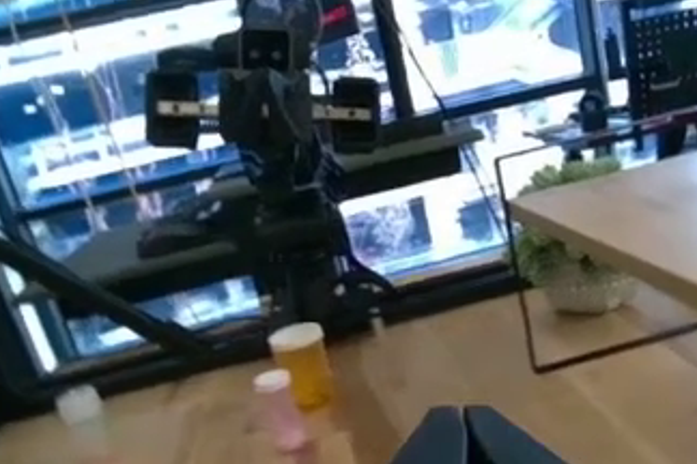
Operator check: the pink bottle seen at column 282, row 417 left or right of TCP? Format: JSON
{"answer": "left"}
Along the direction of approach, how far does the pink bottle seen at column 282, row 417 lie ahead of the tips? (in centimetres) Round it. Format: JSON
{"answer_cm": 37}
